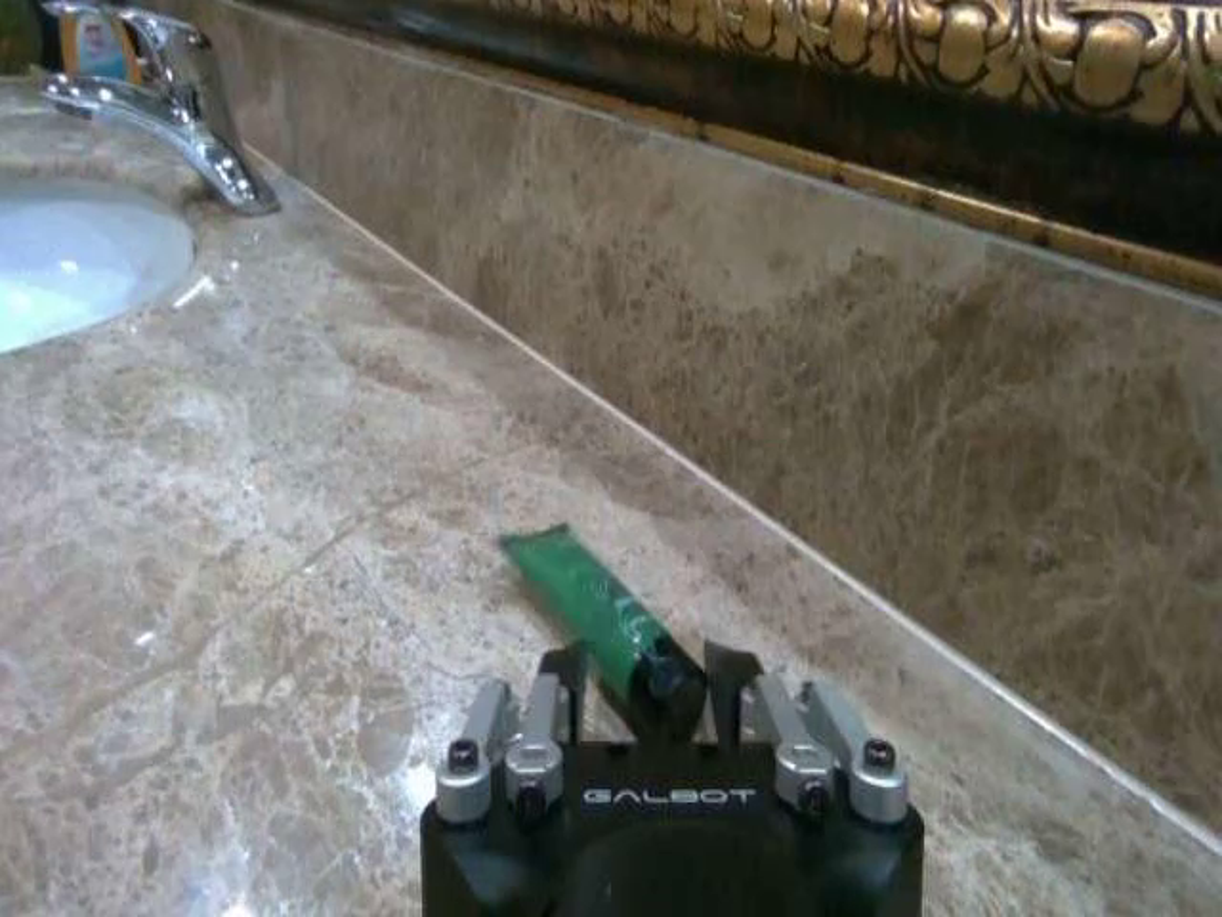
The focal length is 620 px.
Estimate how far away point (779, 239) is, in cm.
26.7
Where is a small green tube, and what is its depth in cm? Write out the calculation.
Location: (596, 610)
Edge pixels: (529, 532), (691, 730)
Apparent size = √((691 - 529)² + (730 - 532)²) = 256 px
Physical size ≈ 9.9 cm
Depth = focal length · physical size / apparent size = 620 · 9.9 / 256 = 24.0 cm
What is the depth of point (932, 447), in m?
0.235
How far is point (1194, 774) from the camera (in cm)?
19.2
